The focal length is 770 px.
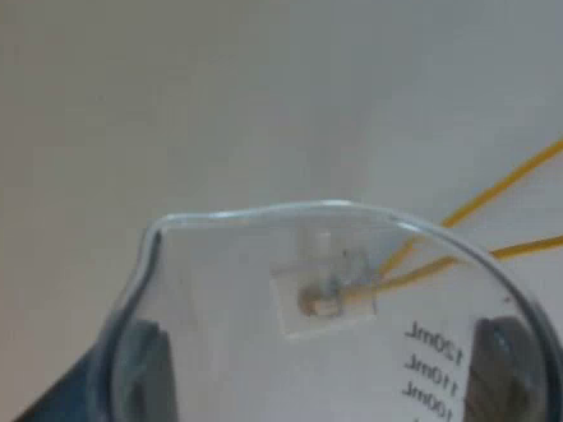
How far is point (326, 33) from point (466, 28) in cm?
15.1

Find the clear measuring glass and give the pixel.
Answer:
[330,302]

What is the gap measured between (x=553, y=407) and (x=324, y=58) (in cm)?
69.8

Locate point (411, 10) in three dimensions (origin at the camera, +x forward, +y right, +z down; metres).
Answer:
(0.785, 0.132, -0.204)

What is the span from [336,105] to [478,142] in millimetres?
162

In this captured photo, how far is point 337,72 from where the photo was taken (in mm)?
773

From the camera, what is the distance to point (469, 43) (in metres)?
0.801

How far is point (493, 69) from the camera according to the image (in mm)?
810

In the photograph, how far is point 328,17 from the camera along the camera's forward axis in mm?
765

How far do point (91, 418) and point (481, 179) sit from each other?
77.2cm

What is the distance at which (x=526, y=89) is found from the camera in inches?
32.29

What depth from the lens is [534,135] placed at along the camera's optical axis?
82.7cm

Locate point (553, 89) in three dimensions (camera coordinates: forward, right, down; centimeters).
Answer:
(82.6, 29.1, -13.0)

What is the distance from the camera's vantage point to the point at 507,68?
81.3cm

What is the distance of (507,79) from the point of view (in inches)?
32.07
